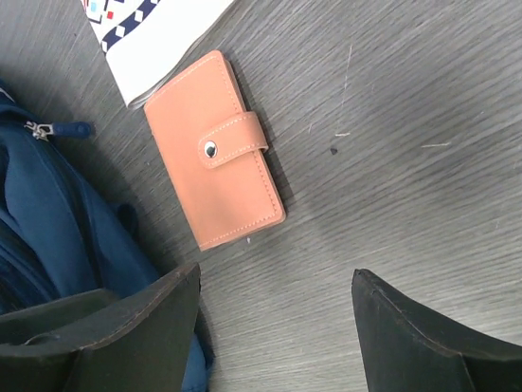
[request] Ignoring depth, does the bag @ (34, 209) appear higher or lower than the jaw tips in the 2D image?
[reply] higher
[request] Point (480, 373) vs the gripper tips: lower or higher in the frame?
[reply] lower
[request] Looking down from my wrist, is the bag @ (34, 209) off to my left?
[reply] yes
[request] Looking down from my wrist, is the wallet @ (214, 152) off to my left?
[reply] yes
